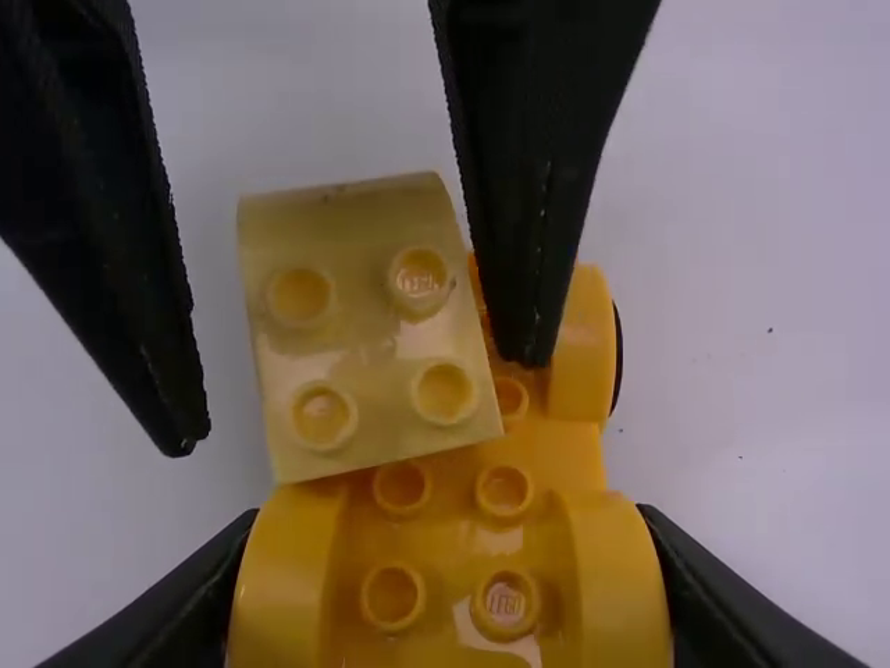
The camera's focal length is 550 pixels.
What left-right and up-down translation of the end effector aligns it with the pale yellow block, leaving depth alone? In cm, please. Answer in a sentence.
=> The move is 1.3 centimeters to the left and 3.6 centimeters up.
